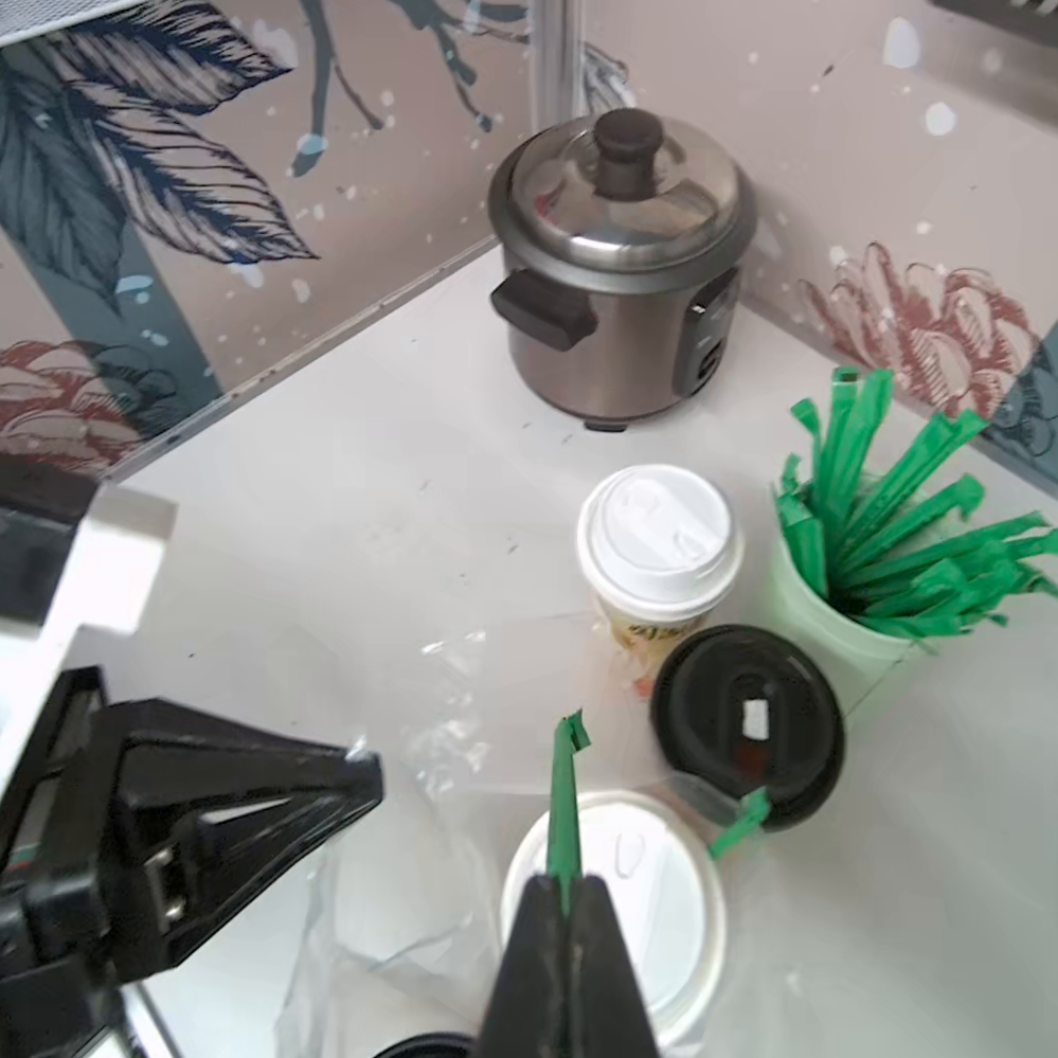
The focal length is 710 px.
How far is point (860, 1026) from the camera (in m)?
0.41
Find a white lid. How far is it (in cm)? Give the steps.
Pixel: (658, 533)
Edges: (577, 543), (741, 543)
Size in pixels = 741 − 577 = 164 px
Real size ≈ 8.6 cm
Depth = focal length × real size / size in pixels = 710 × 8.6 / 164 = 37.2 cm
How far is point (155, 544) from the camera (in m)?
0.18
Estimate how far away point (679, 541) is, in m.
0.37
